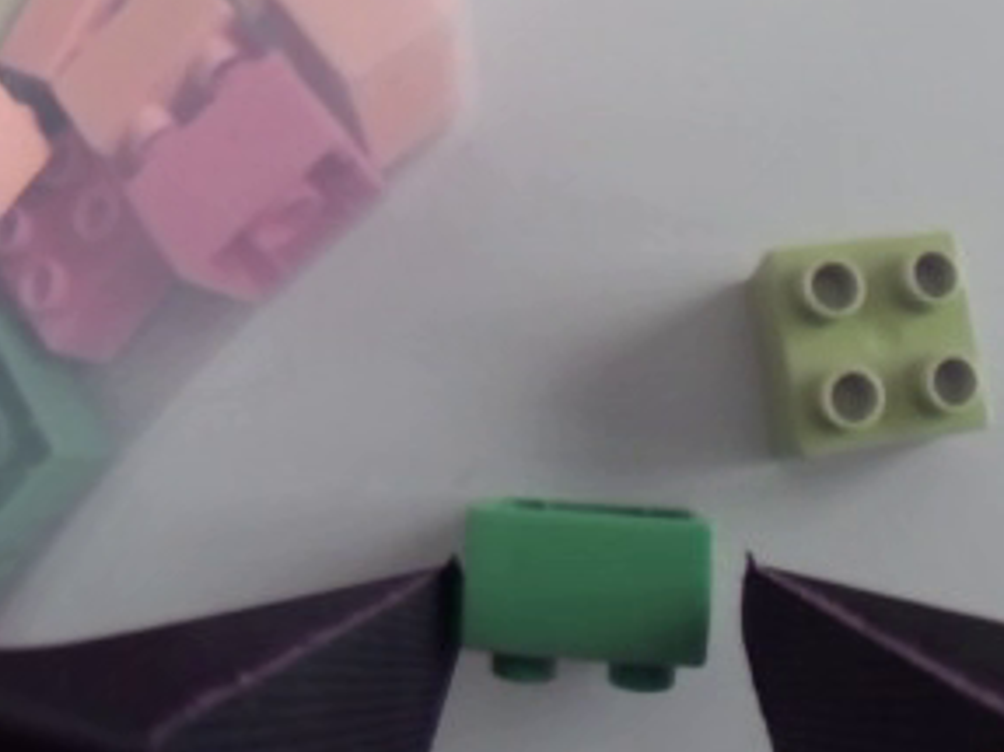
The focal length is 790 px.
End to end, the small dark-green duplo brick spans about 31mm.
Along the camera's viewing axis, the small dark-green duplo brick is 96mm out.
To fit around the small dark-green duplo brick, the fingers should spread 21mm.
